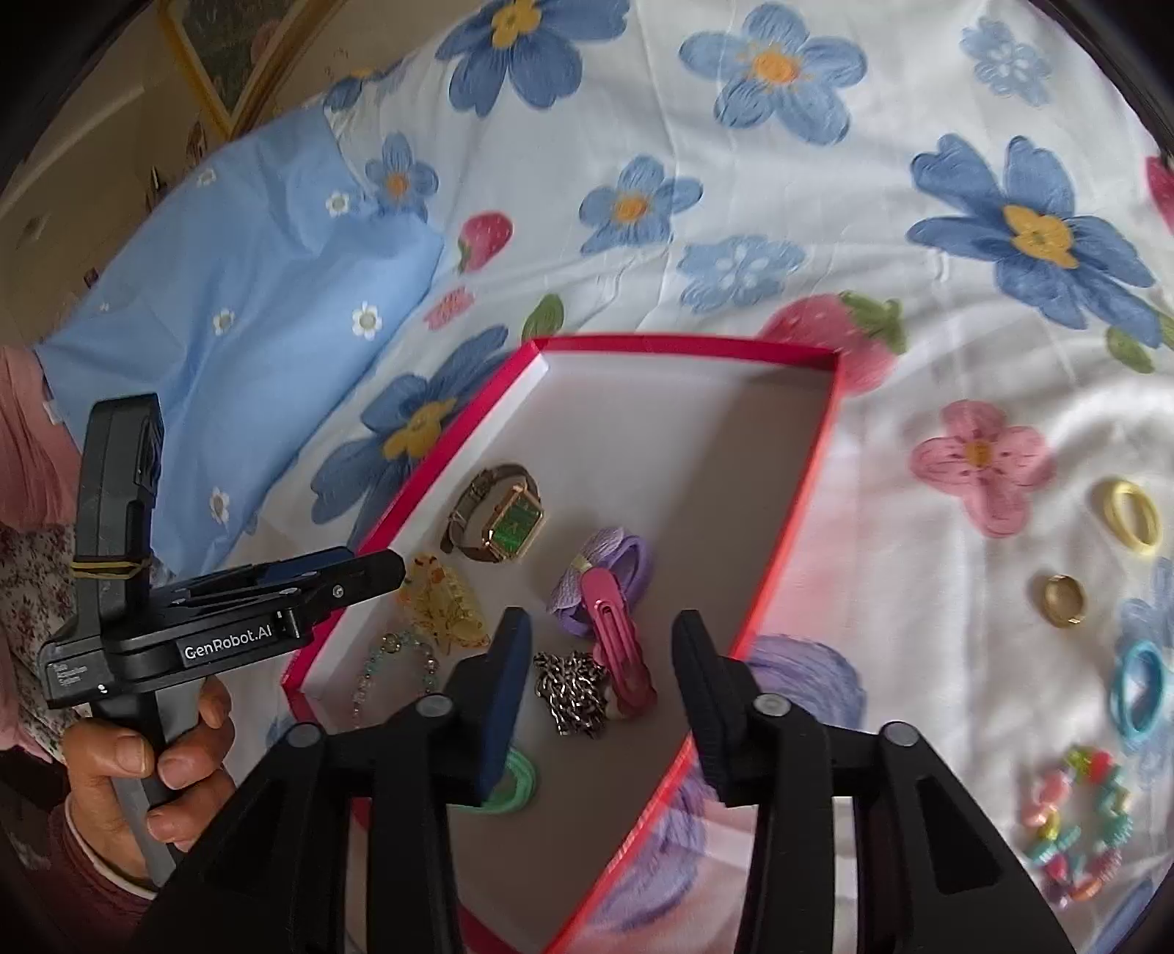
In the frame, the light blue pillow near (243, 309) relative to the gold watch near (503, 525) is on the left.
Carrying the light blue pillow near (243, 309) to the pink hair clip near (621, 638) means a horizontal move to the right in the frame.
toward the gold watch near (503, 525), the camera-relative depth direction for the red box near (788, 528): farther
